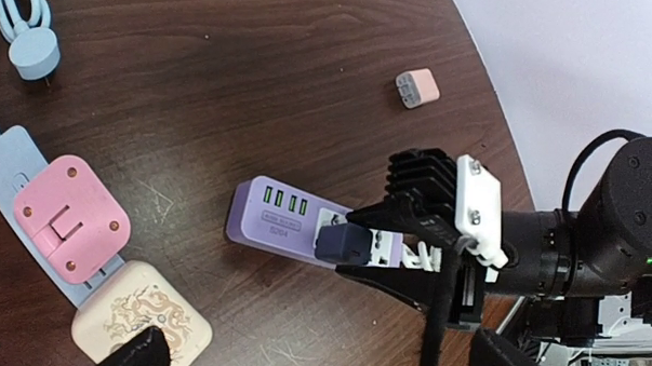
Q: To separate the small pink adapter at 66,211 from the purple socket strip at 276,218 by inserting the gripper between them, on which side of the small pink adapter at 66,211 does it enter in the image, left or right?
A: right
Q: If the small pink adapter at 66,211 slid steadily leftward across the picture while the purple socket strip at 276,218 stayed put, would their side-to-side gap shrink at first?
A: no
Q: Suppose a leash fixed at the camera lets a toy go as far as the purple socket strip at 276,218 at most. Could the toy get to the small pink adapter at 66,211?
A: yes
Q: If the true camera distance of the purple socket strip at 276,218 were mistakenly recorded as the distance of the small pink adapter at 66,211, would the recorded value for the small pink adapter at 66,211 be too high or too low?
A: too high
